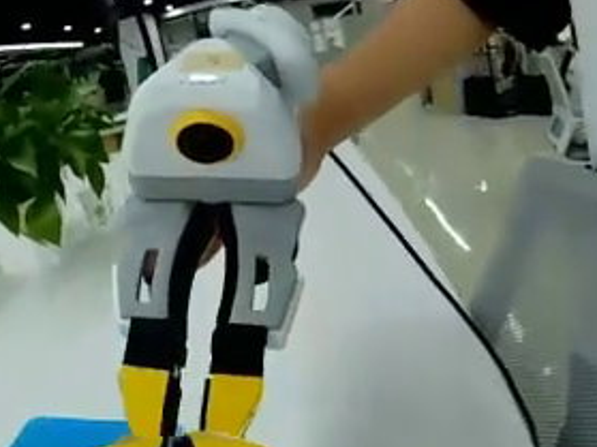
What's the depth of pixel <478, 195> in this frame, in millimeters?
roughly 3152 millimetres
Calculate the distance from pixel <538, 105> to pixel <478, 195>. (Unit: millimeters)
roughly 2559 millimetres
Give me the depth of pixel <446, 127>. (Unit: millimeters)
roughly 5165 millimetres
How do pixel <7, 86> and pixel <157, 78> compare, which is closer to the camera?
pixel <157, 78>
